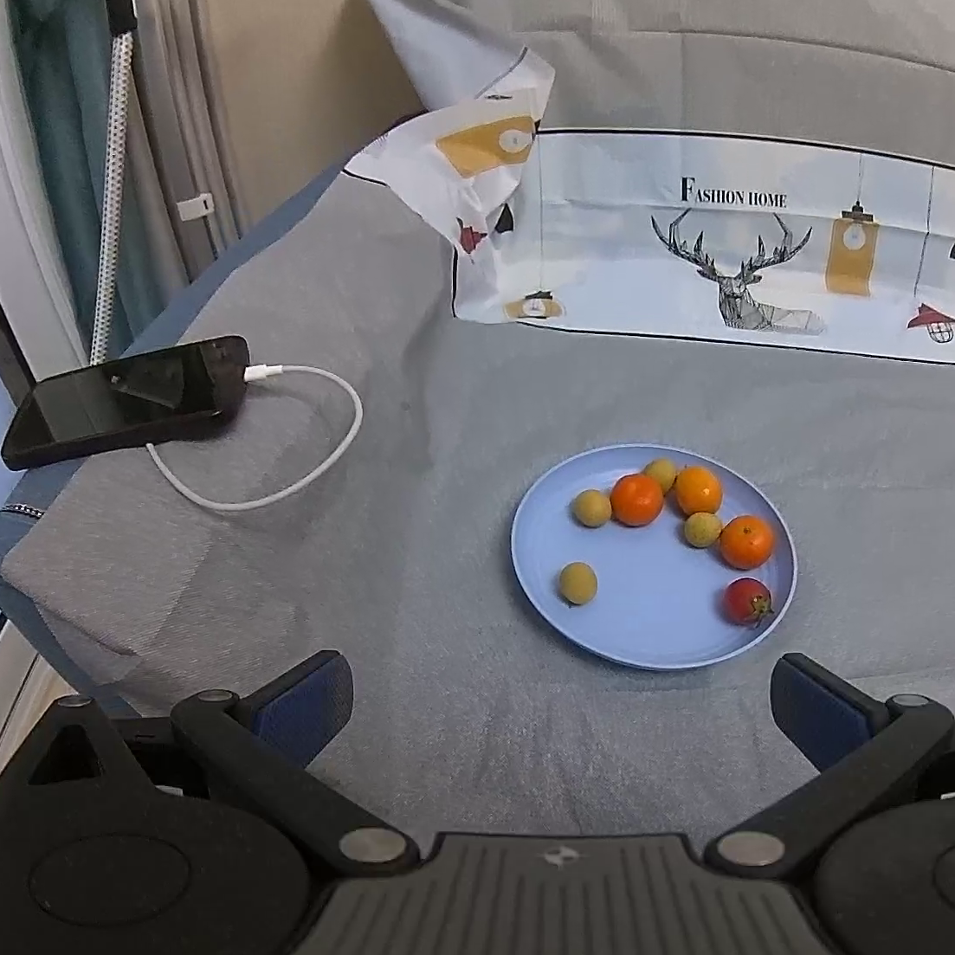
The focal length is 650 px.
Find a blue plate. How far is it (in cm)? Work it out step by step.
Position in the image: (654, 613)
Edges: (514, 518), (792, 597)
Span in pixels = √((792 - 514)² + (597 - 518)²) = 289 px
Physical span ≈ 19.5 cm
Depth = focal length · physical span / span in pixels = 650 · 19.5 / 289 = 43.9 cm
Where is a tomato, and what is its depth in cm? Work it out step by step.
Position in the image: (745, 543)
Edges: (729, 522), (763, 562)
Span in pixels = √((763 - 729)² + (562 - 522)²) = 52 px
Physical span ≈ 3.7 cm
Depth = focal length · physical span / span in pixels = 650 · 3.7 / 52 = 46.2 cm
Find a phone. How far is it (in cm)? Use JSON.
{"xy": [177, 390], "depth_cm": 30.2}
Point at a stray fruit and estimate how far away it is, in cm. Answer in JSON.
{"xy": [577, 582], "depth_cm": 40.9}
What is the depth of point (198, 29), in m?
0.66
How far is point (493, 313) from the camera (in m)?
0.66
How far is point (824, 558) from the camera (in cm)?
45.0
